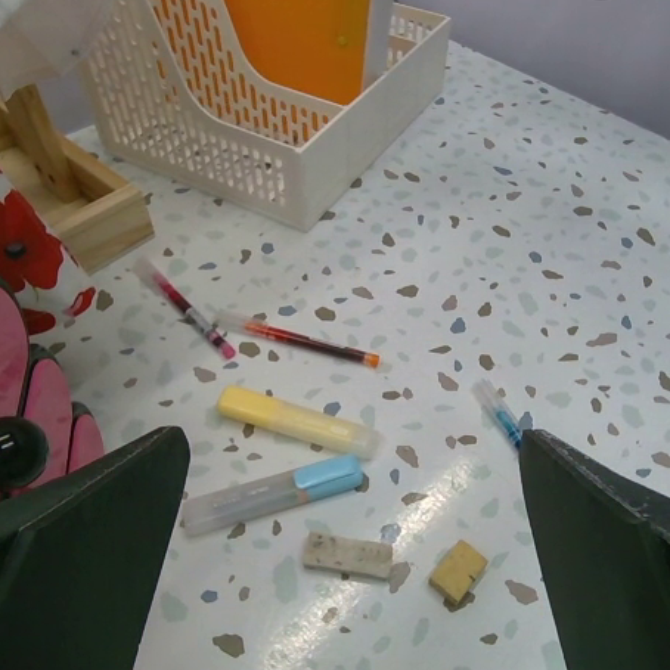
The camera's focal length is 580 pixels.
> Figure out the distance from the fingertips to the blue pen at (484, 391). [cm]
30.8
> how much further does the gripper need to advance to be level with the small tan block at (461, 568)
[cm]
5.1
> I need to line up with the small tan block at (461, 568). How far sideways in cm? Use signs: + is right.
5.6
